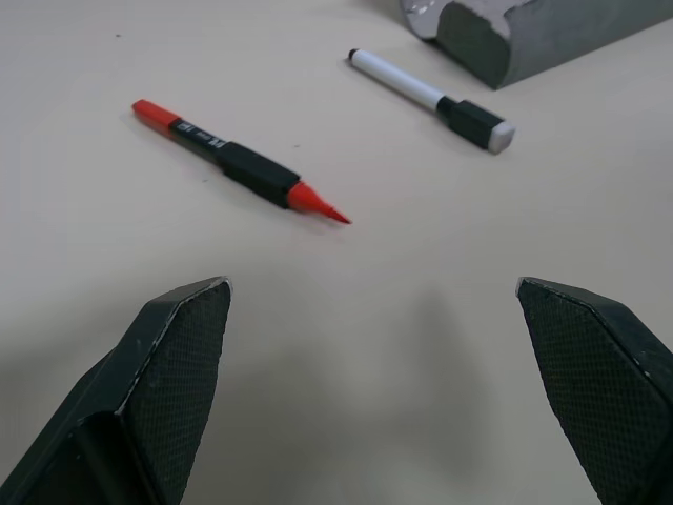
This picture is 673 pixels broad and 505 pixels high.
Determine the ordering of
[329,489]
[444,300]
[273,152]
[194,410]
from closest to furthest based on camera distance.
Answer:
[194,410] → [329,489] → [444,300] → [273,152]

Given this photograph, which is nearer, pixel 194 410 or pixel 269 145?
pixel 194 410

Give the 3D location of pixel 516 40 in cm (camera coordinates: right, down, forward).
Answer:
(9.4, -11.2, 21.4)

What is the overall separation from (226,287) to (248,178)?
0.088 metres

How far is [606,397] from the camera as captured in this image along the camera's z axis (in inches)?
2.72

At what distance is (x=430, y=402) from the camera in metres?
0.122

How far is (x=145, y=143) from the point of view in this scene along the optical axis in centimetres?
20.8

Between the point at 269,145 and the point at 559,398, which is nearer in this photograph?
the point at 559,398

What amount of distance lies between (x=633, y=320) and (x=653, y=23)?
0.916ft

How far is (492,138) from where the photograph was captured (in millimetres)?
187

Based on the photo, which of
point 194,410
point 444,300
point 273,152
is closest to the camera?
point 194,410

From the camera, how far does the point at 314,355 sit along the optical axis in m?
0.132

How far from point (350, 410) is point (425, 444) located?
2.3 centimetres

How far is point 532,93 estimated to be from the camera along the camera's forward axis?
0.221m

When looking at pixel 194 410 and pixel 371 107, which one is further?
pixel 371 107

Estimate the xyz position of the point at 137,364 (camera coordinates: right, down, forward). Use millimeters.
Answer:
(-30, 16, 61)

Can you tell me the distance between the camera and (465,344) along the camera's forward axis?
0.132 metres

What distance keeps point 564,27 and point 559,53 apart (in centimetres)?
1.3

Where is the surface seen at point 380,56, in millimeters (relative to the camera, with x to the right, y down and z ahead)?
(26, -119, 248)

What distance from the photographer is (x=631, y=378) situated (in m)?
0.063

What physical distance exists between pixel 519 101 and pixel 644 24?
0.115m

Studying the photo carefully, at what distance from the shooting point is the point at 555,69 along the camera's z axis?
0.763 ft
